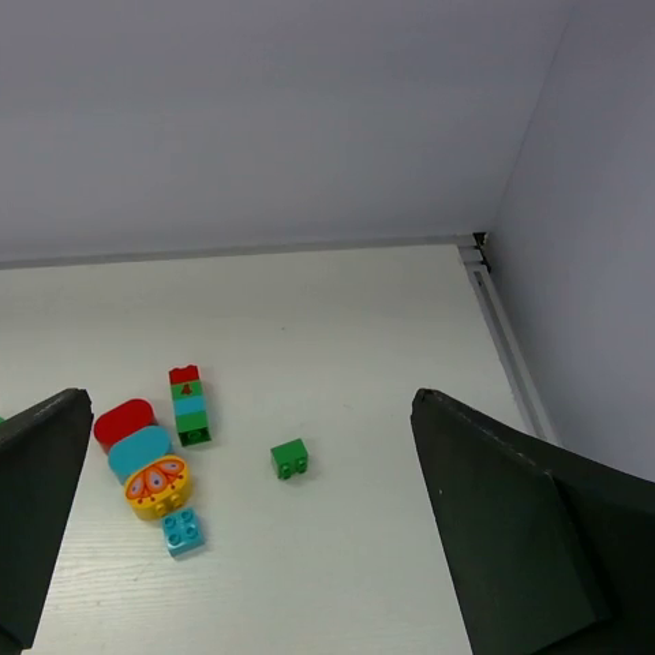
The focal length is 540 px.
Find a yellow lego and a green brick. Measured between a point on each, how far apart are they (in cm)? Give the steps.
Yellow lego: pixel (160, 487), depth ≈ 49.1 cm
Green brick: pixel (289, 456), depth ≈ 50.6 cm
Offset across the image ≈ 12.2 cm
Depth offset = 50.6 − 49.1 = 1.5 cm
Straight-line distance = √(offset across the image² + depth offset²) = √(12.2² + 1.5²) = 12.3 cm
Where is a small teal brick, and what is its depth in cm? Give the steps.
Pixel: (184, 538)
Opposite edges: (174, 512), (188, 550)
Apparent size = √((188 − 174)² + (550 − 512)²) = 40 px
Physical size ≈ 3.5 cm
Depth = focal length × physical size ÷ apparent size = 540 × 3.5 ÷ 40 = 47.2 cm
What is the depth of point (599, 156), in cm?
49.1
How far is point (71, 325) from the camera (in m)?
0.663
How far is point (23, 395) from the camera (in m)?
0.604
